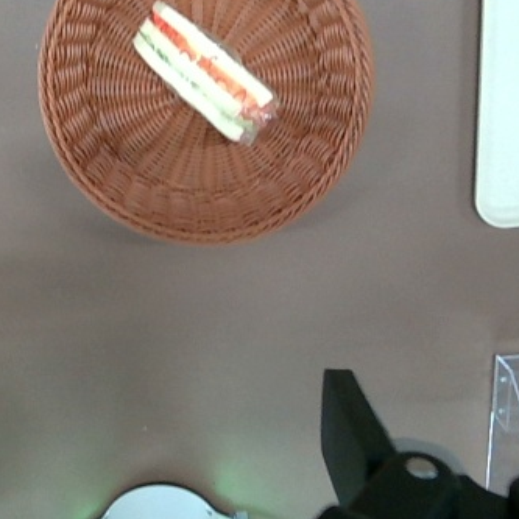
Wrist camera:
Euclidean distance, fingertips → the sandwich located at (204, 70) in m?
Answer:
0.355 m
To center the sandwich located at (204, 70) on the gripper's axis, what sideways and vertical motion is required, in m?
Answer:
right 0.023 m, then up 0.088 m
